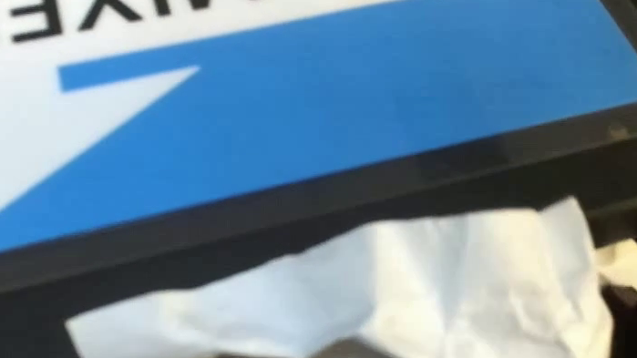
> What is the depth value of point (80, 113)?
roughly 13 centimetres
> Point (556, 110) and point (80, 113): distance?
roughly 9 centimetres
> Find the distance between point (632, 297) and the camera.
roughly 15 centimetres
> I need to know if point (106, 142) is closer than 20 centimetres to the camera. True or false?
true
